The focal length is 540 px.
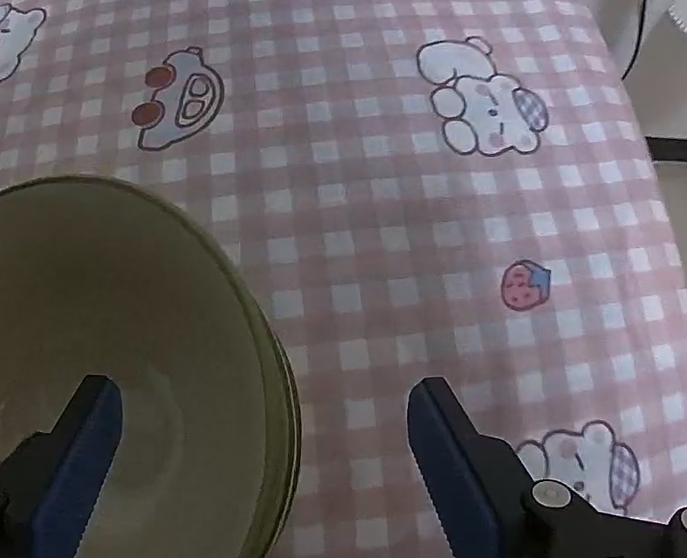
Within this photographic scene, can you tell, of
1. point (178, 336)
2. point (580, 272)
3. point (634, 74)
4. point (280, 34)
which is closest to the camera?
point (178, 336)

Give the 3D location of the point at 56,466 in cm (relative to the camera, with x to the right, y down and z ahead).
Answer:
(-4.7, 3.3, 7.8)

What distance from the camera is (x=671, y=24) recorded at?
484 millimetres

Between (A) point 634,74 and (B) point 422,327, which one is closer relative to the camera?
(B) point 422,327

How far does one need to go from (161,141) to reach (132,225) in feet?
0.475

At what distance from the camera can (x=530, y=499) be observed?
0.257 ft

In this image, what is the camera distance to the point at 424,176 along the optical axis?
0.247 metres

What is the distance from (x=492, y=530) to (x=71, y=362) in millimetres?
117

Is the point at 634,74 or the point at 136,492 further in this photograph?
the point at 634,74

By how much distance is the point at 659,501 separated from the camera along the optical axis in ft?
0.650

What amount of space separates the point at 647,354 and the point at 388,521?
0.453ft

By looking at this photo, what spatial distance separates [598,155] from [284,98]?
16.7cm

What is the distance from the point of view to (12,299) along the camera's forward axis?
13.2 cm

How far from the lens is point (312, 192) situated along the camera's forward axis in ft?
0.793

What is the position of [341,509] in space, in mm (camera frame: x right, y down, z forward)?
(2, 90, 197)

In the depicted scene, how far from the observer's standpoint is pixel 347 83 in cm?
26.5

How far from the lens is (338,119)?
257 millimetres

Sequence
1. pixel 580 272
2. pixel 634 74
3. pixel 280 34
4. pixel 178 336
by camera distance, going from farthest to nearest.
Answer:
1. pixel 634 74
2. pixel 280 34
3. pixel 580 272
4. pixel 178 336

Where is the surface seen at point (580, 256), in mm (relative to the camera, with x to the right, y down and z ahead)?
(112, -9, 236)

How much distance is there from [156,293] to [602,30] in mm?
852

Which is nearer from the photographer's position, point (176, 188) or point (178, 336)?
point (178, 336)

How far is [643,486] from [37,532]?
232 mm

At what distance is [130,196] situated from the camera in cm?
12.1
